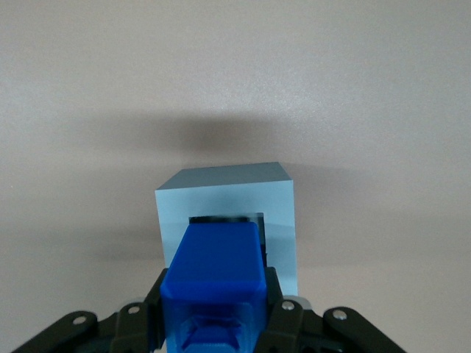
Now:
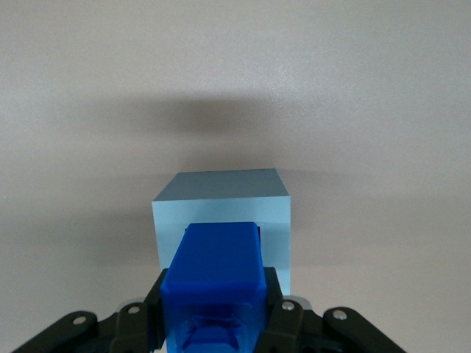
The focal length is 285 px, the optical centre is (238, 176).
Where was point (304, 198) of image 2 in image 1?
[309, 200]
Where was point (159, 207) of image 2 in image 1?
[162, 196]
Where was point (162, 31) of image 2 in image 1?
[177, 31]
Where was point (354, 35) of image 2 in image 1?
[363, 41]
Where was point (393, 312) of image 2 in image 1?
[396, 323]
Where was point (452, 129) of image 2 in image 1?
[459, 137]
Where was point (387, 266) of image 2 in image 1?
[391, 274]
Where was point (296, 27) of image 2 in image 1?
[307, 32]
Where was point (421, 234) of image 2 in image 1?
[426, 243]
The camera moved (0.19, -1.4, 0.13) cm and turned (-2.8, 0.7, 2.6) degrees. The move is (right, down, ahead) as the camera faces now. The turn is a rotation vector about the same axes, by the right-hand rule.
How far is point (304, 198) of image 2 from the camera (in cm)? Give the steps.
Same point in image 1: (309, 200)
Lens distortion: small
Corrected for the turn = (309, 200) rotated by (2.8, -0.7, -2.6) degrees = (306, 183)
Shift in y = 183 - 198 = -15 px
Pixels from centre = 183 - 176 = 7 px
Depth = (focal length * move down - pixels from centre * move ahead) / shift = (285 * (-1.4) - 7 * 0.13) / (-15) = (-399 - 0.91) / (-15) = -399.91 / (-15) = 26.7 cm
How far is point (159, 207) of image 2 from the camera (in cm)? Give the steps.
Same point in image 1: (162, 196)
Lens distortion: small
Corrected for the turn = (162, 196) rotated by (2.8, -0.7, -2.6) degrees = (159, 186)
Shift in y = 186 - 207 = -21 px
Pixels from centre = 186 - 176 = 10 px
Depth = (focal length * move down - pixels from centre * move ahead) / shift = (285 * (-1.4) - 10 * 0.13) / (-21) = (-399 - 1.3) / (-21) = -400.3 / (-21) = 19.1 cm
